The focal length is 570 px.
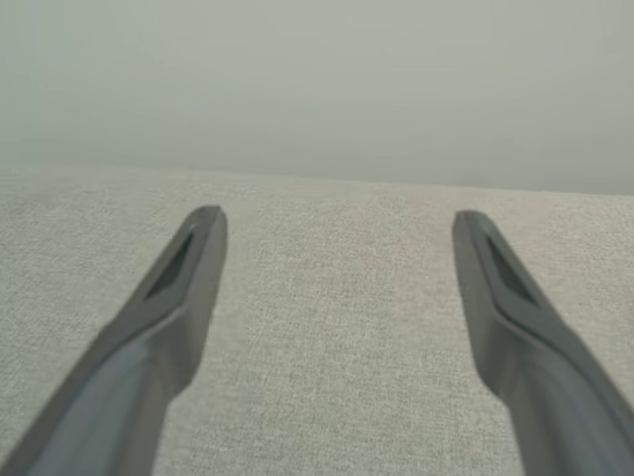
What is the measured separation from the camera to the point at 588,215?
44.1cm

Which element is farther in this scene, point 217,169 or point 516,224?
point 217,169

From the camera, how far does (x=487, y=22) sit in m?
0.616

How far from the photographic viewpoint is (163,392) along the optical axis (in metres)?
0.082

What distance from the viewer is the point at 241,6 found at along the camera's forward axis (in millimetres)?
660

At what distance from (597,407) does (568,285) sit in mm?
308

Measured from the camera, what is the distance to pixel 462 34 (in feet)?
2.062

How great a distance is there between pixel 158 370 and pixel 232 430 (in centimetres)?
20.3

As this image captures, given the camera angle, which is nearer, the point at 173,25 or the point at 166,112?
the point at 173,25

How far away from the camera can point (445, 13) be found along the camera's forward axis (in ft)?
2.031

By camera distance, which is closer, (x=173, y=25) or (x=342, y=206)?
(x=342, y=206)

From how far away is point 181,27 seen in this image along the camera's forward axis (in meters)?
0.688

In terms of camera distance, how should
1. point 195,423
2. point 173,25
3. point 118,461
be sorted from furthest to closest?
point 173,25
point 195,423
point 118,461

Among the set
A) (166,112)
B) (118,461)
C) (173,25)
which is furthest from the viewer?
(166,112)

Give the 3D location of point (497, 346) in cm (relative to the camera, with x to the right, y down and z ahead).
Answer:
(2.6, 1.6, 8.5)

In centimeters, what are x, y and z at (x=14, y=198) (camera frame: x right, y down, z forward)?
(-25.3, -3.3, 47.0)

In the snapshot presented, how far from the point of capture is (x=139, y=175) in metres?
0.516

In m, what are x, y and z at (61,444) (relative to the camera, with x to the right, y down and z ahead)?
(-0.029, 0.023, 0.066)

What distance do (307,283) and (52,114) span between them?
61.6 cm

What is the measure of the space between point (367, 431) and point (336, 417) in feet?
0.052

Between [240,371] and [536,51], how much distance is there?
0.516 m

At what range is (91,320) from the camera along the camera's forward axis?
1.090 feet

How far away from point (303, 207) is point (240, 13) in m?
0.341
